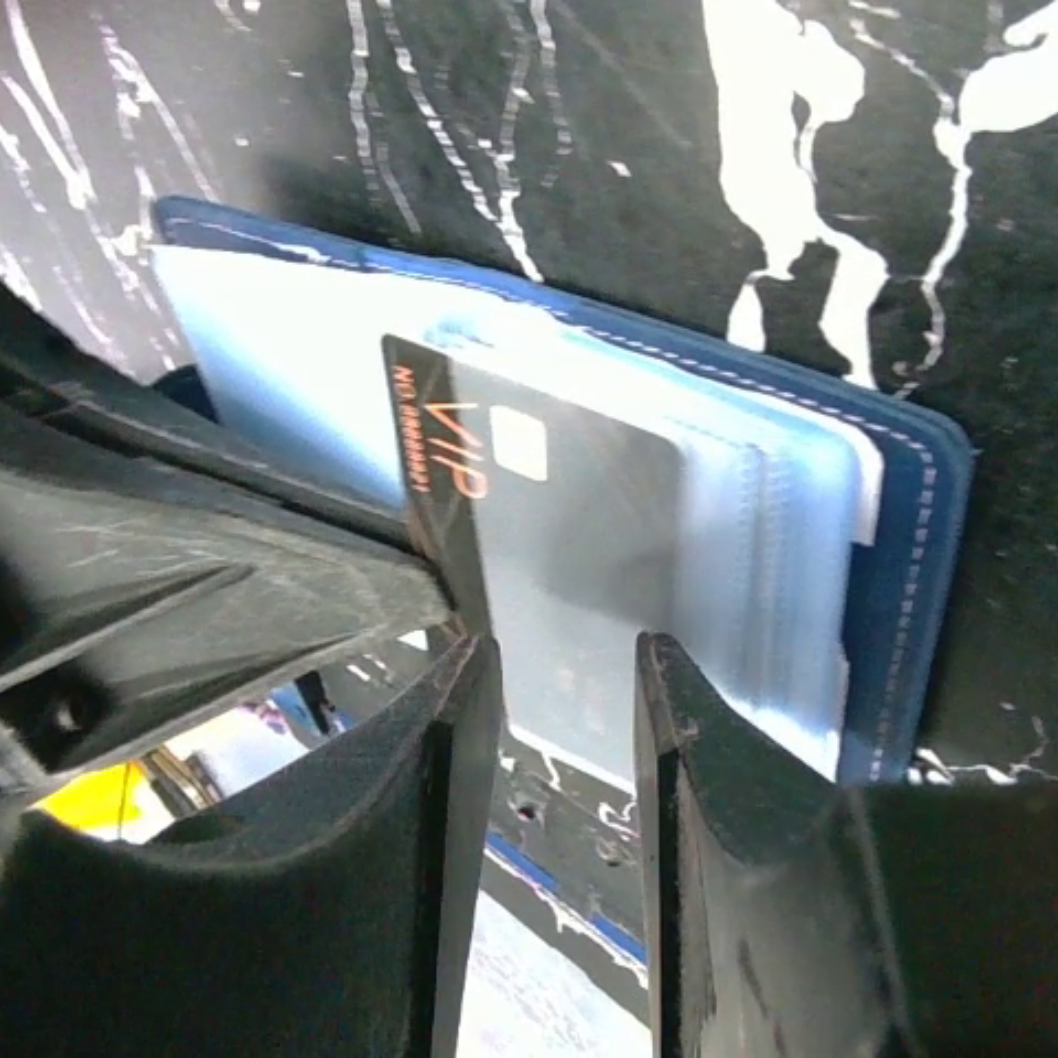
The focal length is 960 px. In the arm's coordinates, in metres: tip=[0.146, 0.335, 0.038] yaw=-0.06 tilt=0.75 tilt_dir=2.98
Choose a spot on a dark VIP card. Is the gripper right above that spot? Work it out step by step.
Dark VIP card: at (541, 479)
Going straight down, the gripper lands at: (606, 611)
Error right in the picture ≈ -0.013 m
Error up in the picture ≈ 0.020 m
Picture right, in the arm's axes = (cos(yaw), sin(yaw)) = (cos(-0.06), sin(-0.06)) = (0.998, -0.060)
Picture up, in the arm's axes = (-sin(yaw), cos(yaw)) = (0.060, 0.998)
Move = error right · picture right + error up · picture up = -0.013 · (0.998, -0.060) + 0.020 · (0.060, 0.998) = (-0.012, 0.021) m
New position = tip + move = (0.146, 0.335) + (-0.012, 0.021) = (0.134, 0.356) m
Length of the move = √((-0.012)² + 0.021²) = 0.024 m
Lined up (within 0.02 m)? 0.024 ≥ 0.02, so no
